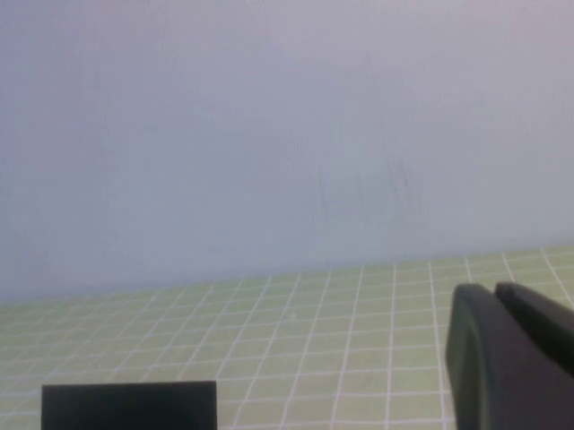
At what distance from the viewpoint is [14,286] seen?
100.9 centimetres

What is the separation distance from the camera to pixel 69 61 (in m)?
0.845

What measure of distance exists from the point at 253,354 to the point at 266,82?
0.385 metres

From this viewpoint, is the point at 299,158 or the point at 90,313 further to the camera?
the point at 90,313

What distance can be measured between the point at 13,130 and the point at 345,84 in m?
0.549

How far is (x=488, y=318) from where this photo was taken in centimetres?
9.6

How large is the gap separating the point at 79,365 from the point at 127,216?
0.264m

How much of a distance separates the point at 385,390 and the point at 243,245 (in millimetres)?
390

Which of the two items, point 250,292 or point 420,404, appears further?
point 250,292

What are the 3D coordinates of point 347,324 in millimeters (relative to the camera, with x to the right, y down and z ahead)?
(80, 126, 696)

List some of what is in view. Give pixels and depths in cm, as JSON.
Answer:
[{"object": "case lid", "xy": [130, 403], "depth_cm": 43.7}]

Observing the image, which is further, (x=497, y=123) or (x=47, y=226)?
(x=47, y=226)

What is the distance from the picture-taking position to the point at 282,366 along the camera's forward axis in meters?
0.634

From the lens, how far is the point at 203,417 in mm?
420

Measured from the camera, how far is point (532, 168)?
75.2cm

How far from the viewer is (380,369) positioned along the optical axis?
59.0 centimetres

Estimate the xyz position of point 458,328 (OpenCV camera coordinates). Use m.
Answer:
(0.036, 0.021, 0.112)

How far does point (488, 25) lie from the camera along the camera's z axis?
710 millimetres
